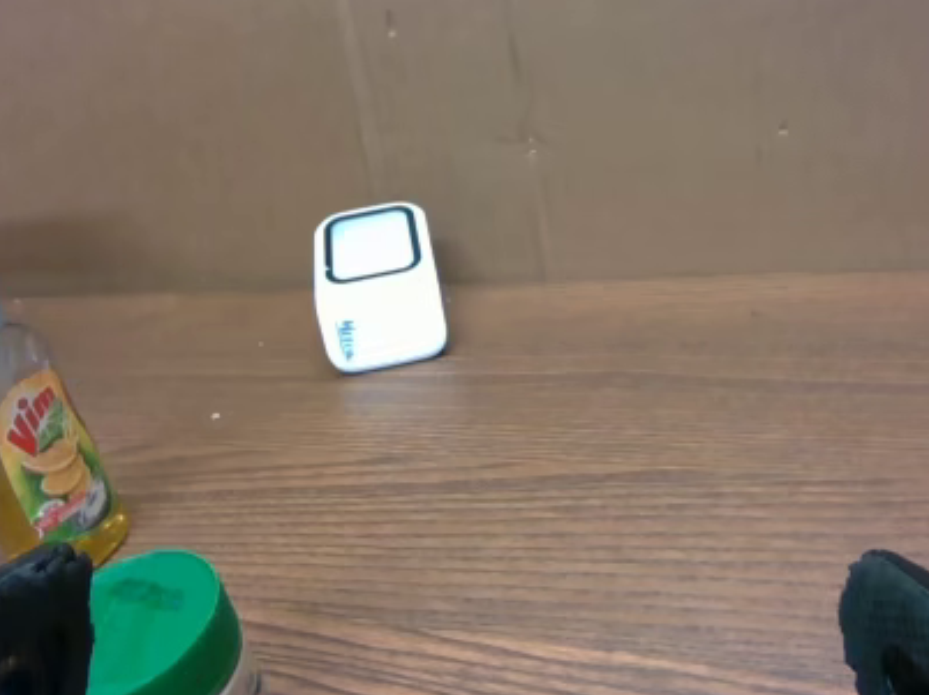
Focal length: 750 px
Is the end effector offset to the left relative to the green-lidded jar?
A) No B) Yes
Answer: A)
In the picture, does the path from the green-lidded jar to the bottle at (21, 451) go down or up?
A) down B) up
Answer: B)
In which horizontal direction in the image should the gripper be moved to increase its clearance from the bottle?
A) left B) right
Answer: B)
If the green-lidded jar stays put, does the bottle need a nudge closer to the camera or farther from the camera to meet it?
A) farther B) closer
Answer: B)
